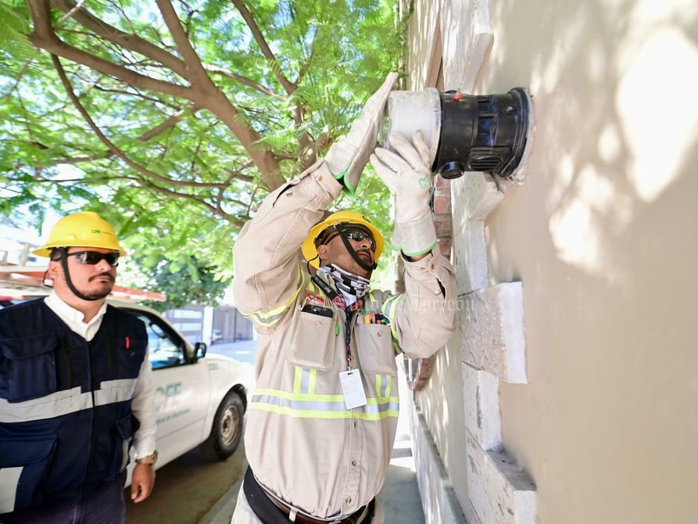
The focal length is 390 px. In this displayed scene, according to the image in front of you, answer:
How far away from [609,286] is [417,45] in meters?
4.16

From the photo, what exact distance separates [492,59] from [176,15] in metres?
2.97

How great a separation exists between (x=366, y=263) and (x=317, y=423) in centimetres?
90

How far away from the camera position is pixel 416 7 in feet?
14.4

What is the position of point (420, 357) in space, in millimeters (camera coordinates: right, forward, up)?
(382, 2077, -504)

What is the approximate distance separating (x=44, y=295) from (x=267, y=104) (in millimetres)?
2578

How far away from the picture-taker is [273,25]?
358 centimetres

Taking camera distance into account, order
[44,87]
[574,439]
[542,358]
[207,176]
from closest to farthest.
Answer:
[574,439], [542,358], [44,87], [207,176]

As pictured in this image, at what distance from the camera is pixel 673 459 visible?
64 cm

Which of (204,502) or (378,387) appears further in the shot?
(204,502)

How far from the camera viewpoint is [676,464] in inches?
24.9

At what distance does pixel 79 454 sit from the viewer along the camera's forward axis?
2224mm

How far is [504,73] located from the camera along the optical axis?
147 centimetres

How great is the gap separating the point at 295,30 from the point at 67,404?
123 inches

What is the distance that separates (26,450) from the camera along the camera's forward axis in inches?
81.8

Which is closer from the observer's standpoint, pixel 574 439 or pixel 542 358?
pixel 574 439

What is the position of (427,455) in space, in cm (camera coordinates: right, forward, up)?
(73, 364, -180)

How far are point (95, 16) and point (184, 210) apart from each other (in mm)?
2920

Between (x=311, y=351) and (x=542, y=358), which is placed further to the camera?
(x=311, y=351)

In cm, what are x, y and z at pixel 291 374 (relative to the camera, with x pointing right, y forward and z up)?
(-27, 186, -53)

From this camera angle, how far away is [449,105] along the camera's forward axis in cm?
124

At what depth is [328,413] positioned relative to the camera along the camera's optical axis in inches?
71.3

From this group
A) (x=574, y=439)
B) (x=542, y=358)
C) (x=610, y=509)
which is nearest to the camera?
(x=610, y=509)
